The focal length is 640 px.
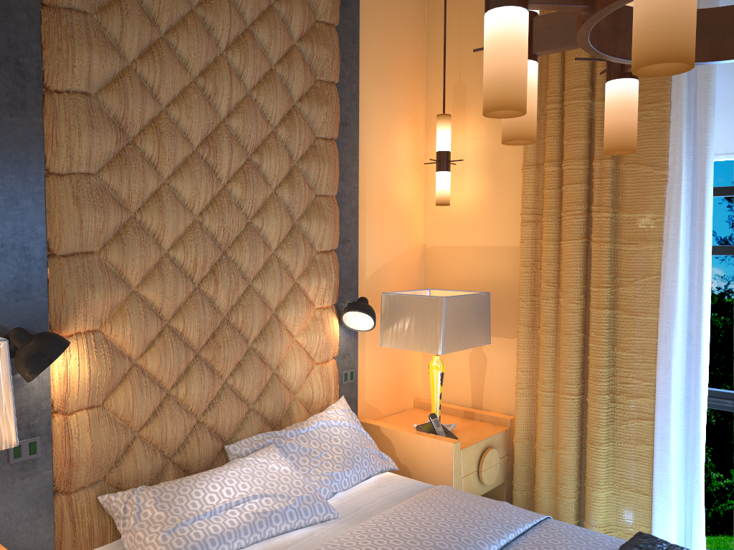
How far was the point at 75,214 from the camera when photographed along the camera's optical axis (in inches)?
90.6

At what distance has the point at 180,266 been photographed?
8.81 feet

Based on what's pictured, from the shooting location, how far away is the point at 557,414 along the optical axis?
11.1 feet

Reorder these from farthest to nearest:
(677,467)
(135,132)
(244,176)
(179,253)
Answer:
(677,467)
(244,176)
(179,253)
(135,132)

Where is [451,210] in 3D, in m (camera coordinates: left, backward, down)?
(-0.53, -3.99, -0.49)

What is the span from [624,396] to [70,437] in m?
2.54

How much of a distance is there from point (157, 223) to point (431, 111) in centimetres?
213

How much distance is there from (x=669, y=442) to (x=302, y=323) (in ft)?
6.14

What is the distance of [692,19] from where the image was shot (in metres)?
0.92

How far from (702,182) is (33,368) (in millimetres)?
2908

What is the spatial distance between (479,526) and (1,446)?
1694mm

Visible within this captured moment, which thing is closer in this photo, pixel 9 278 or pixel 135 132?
pixel 9 278

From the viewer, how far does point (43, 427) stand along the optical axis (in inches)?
90.4

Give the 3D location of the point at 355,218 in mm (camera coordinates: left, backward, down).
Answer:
(62, -3540, -392)

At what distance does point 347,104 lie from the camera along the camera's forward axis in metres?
3.44

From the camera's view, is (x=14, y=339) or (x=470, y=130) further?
(x=470, y=130)

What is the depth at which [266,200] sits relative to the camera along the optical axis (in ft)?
9.95

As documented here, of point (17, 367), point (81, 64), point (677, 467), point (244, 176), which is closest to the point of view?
point (17, 367)

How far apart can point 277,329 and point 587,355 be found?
161cm

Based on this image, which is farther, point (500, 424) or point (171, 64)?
point (500, 424)

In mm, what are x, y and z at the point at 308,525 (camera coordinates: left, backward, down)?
(235, -2559, 955)

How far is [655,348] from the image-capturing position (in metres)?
3.10

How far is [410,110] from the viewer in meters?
3.97
